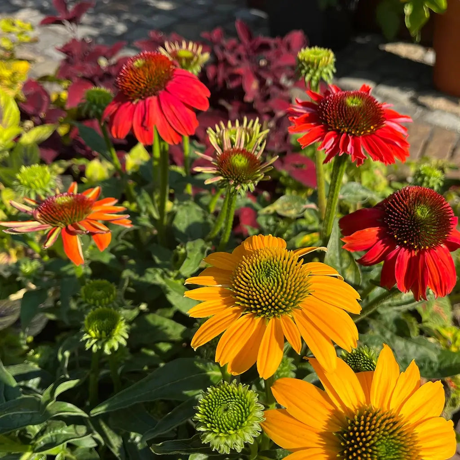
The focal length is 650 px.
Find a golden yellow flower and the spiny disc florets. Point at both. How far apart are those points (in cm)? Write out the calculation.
Golden yellow flower: at (272, 305), depth: about 30.7 cm
Spiny disc florets: at (269, 282), depth: about 30.9 cm
Difference across the image: about 1.1 cm
Depth difference = 30.9 - 30.7 = 0.2 cm
Distance = sqrt(difference across the image^2 + depth difference^2) = sqrt(1.1^2 + 0.2^2) = 1.1 cm
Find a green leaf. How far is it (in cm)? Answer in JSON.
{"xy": [163, 384], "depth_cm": 35.7}
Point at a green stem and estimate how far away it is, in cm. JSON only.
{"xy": [333, 196], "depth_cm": 38.2}
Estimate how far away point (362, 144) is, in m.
0.36
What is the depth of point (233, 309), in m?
0.31
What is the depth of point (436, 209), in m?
0.34
